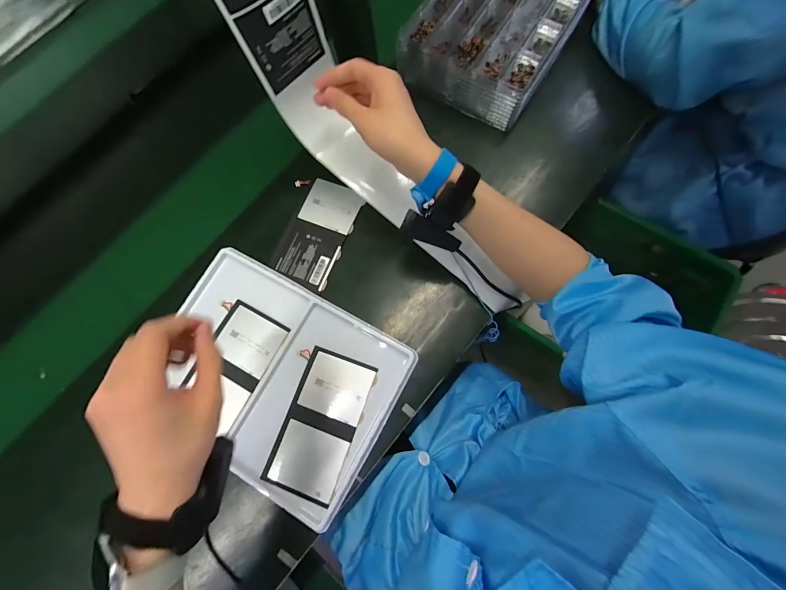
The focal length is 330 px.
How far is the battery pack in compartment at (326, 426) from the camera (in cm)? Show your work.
Endpoints: (345, 357), (294, 494)
Actual span ~ 18.8 cm
Apparent span = sqrt((345 - 294)**2 + (494 - 357)**2) = 146 px
Depth = focal length * actual span / apparent span = 330 * 18.8 / 146 = 42.5 cm
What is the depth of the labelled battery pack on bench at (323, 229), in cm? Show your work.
Endpoints: (339, 185), (293, 280)
Actual span ~ 15.7 cm
Apparent span = sqrt((339 - 293)**2 + (280 - 185)**2) = 106 px
Depth = focal length * actual span / apparent span = 330 * 15.7 / 106 = 48.9 cm
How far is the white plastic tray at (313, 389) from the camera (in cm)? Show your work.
Endpoints: (178, 310), (383, 427)
Actual span ~ 30.9 cm
Apparent span = sqrt((383 - 178)**2 + (427 - 310)**2) = 236 px
Depth = focal length * actual span / apparent span = 330 * 30.9 / 236 = 43.2 cm
